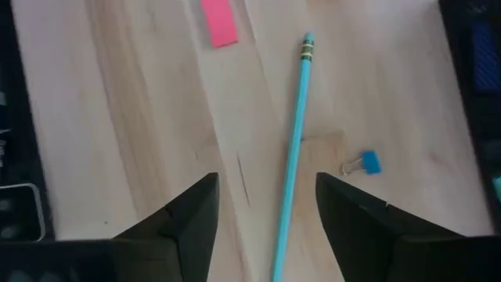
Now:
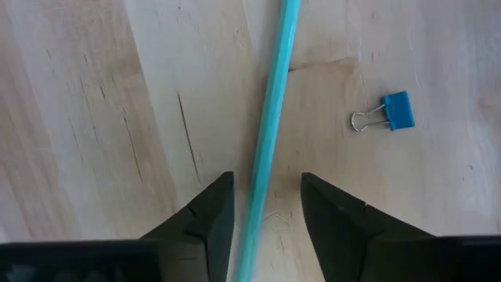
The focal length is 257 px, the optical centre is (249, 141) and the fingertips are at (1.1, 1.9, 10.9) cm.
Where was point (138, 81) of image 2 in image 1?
[215, 147]
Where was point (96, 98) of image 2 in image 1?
[193, 160]
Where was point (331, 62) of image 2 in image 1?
[327, 133]
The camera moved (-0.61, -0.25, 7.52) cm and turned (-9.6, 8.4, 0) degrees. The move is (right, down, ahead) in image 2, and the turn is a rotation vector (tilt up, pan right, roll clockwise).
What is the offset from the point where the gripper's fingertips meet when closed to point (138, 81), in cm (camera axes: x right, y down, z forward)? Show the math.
In image 1: (215, 147)
Lens distortion: small
With the camera's turn undone = (215, 147) rotated by (9.6, -8.4, 0) degrees = (175, 103)
Parallax in x = 175 - 138 = 37 px
Pixels from centre = 175 - 249 = -74 px
Depth = (focal length × move right - pixels from centre × move ahead) / parallax = (257 × (-0.61) - (-74) × 7.52) / 37 = (-156.77 - (-556.48)) / 37 = 399.71 / 37 = 10.8 cm
Right of the camera = (x - centre x) × depth / focal length = (138 - 249) × 10.8 / 257 = -4.7 cm
Down from the camera = (y - centre y) × depth / focal length = (81 - 141) × 10.8 / 257 = -2.5 cm
From the fingertips = (right, down, depth) - fingertips = (-4.7, -2.5, 10.8) - (1.1, 1.9, 10.9) = (-5.8, -4.4, -0.1) cm
Would the fingertips close on that exact spot? no
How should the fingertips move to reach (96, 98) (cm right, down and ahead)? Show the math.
In image 1: (193, 160)
Lens distortion: small
With the camera's turn undone = (193, 160) rotated by (9.6, -8.4, 0) degrees = (152, 117)
Parallax in x = 152 - 96 = 56 px
Pixels from centre = 152 - 249 = -97 px
Depth = (focal length × move right - pixels from centre × move ahead) / parallax = (257 × (-0.61) - (-97) × 7.52) / 56 = (-156.77 - (-729.44)) / 56 = 572.67 / 56 = 10.2 cm
Right of the camera = (x - centre x) × depth / focal length = (96 - 249) × 10.2 / 257 = -6.1 cm
Down from the camera = (y - centre y) × depth / focal length = (98 - 141) × 10.2 / 257 = -1.7 cm
From the fingertips = (right, down, depth) - fingertips = (-6.1, -1.7, 10.2) - (1.1, 1.9, 10.9) = (-7.2, -3.6, -0.7) cm
Would the fingertips close on that exact spot? no
